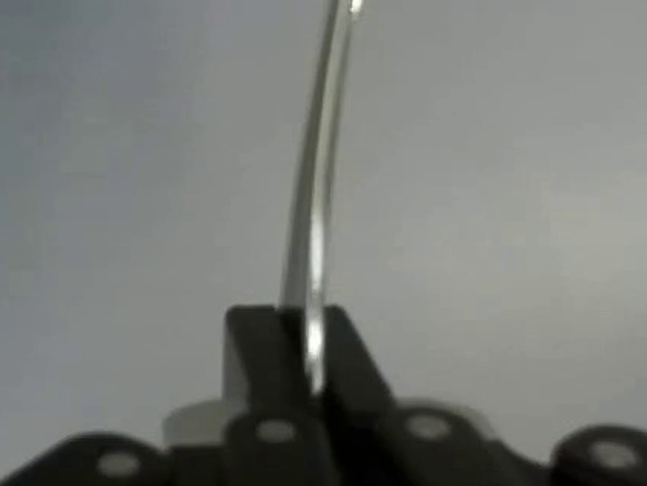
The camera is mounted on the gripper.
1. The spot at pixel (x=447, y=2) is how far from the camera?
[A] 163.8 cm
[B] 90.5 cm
[B]
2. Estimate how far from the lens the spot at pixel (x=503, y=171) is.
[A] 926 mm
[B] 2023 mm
[A]
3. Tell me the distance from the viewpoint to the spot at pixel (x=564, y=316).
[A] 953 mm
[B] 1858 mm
[A]
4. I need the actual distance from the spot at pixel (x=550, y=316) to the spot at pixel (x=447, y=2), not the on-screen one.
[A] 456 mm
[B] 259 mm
[B]
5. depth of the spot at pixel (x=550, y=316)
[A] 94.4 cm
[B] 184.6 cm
[A]
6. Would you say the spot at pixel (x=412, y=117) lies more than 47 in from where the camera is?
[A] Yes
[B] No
[B]
